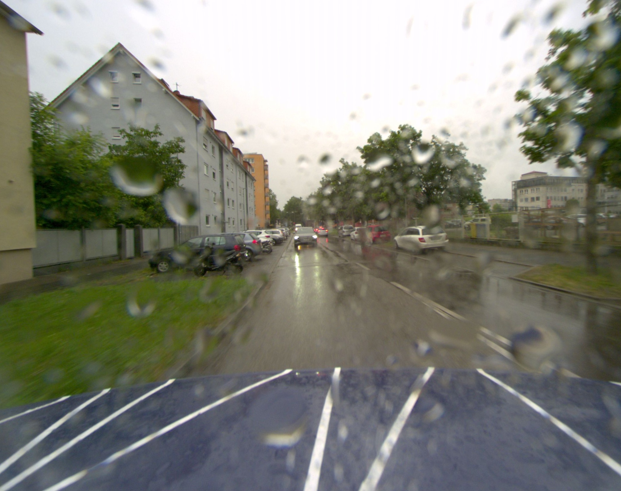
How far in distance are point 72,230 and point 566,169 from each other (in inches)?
707

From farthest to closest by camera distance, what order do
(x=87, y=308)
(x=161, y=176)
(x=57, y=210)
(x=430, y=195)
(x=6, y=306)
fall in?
(x=430, y=195)
(x=161, y=176)
(x=57, y=210)
(x=6, y=306)
(x=87, y=308)

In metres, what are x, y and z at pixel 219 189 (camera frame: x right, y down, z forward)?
(-10.87, -6.99, 35.09)

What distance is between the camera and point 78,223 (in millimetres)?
12636

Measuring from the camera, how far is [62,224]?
12743 millimetres

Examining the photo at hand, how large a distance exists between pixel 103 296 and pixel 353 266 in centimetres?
777

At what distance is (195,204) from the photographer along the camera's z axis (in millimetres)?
27965

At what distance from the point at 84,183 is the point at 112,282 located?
593 centimetres

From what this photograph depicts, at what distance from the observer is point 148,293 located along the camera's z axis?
7382mm

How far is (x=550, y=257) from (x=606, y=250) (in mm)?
1678

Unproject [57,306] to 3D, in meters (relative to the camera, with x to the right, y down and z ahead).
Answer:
(-5.46, 1.29, 6.79)

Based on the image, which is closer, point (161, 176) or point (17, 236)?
point (17, 236)

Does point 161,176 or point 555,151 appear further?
point 161,176

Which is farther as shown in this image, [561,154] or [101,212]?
[101,212]

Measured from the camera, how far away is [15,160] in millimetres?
10333

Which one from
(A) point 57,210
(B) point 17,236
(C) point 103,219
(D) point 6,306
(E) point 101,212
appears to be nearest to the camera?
(D) point 6,306

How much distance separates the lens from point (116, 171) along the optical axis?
13.7 metres

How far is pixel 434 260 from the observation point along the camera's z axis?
45.2 ft

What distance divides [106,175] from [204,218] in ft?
55.4

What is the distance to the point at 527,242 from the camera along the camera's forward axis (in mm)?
12740

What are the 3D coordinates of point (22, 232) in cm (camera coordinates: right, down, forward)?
(-979, -49, 1065)

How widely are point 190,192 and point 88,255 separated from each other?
15034 millimetres

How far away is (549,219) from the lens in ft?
37.1
